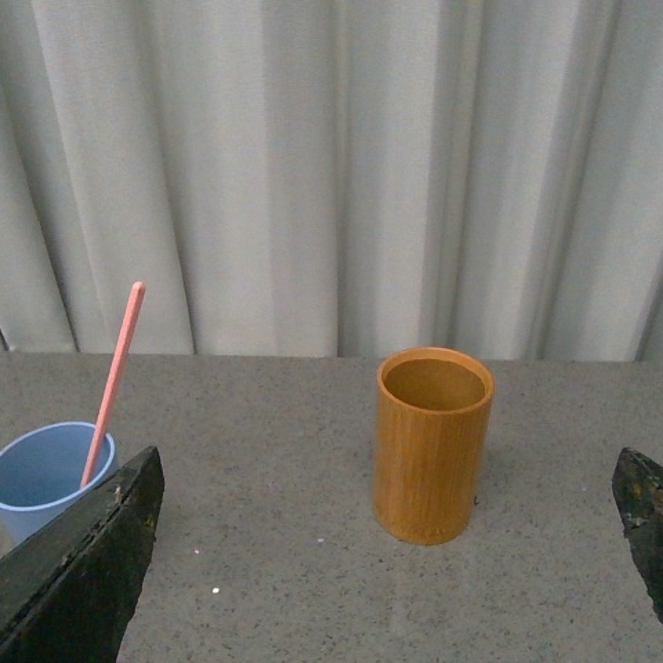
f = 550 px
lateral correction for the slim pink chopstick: left
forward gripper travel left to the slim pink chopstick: 202 mm
